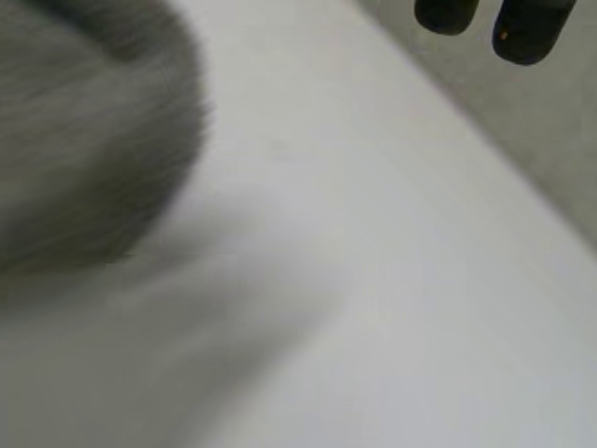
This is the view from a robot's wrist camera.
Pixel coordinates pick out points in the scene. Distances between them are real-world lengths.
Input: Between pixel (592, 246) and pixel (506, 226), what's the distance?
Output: 12.4 cm
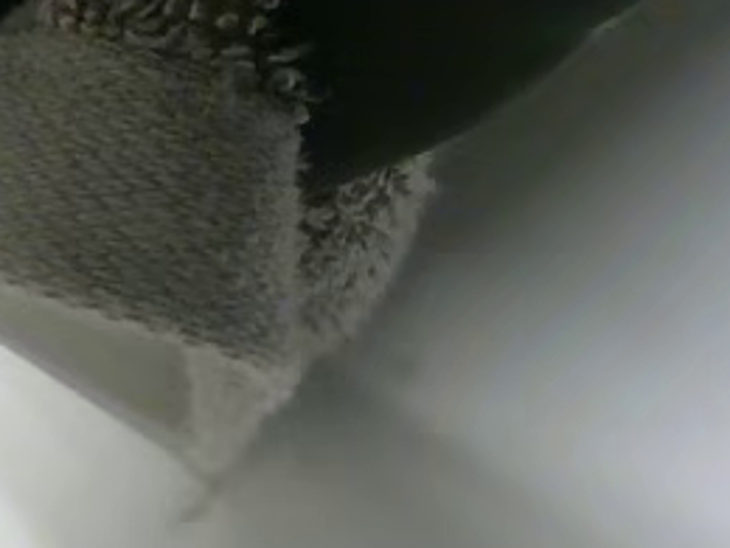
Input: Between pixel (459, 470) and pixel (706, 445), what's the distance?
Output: 4.7 cm
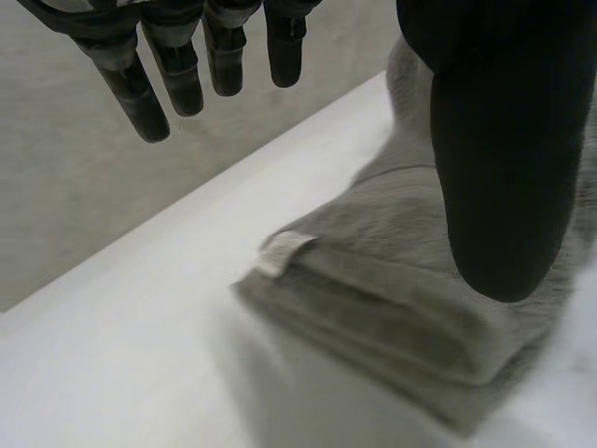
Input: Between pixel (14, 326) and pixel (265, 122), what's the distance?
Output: 54.6 cm
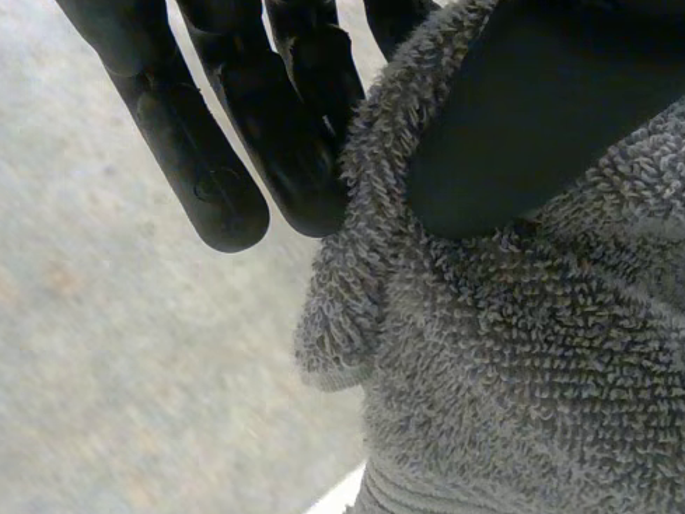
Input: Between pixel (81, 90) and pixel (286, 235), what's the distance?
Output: 30.5 cm
